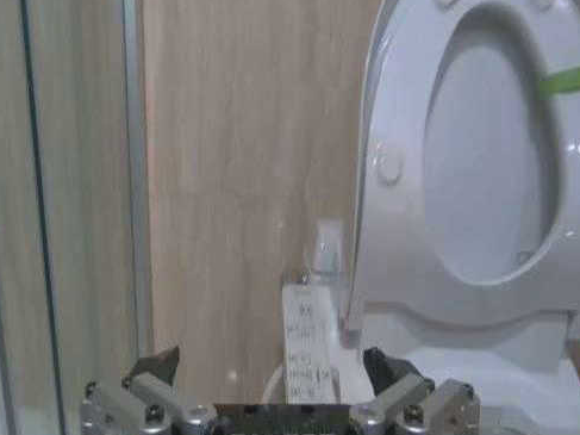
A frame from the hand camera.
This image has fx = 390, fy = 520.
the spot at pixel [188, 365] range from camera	35.6 in
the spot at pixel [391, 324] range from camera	23.2 in
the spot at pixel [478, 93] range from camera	25.0 in
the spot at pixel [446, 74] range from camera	24.9 in
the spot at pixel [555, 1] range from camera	23.8 in
